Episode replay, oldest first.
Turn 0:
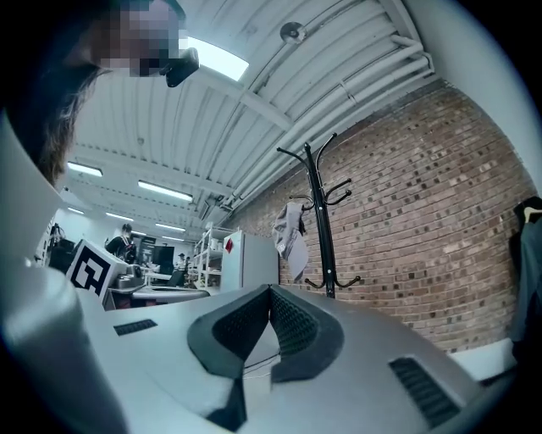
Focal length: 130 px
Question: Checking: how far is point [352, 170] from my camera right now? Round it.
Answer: 4 ft.

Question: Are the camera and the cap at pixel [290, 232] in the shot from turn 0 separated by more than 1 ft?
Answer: Yes.

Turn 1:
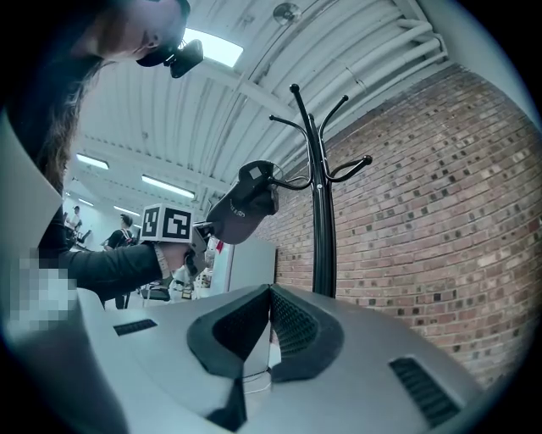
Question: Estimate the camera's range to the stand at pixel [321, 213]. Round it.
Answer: 1 ft.

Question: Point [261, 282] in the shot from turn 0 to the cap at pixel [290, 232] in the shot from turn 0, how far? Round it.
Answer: 4 ft.

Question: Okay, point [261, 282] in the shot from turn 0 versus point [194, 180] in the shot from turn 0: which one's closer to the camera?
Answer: Point [261, 282] in the shot from turn 0.

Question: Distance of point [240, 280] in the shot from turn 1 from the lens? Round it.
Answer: 3 ft.

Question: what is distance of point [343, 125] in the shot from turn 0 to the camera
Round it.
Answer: 4 ft.

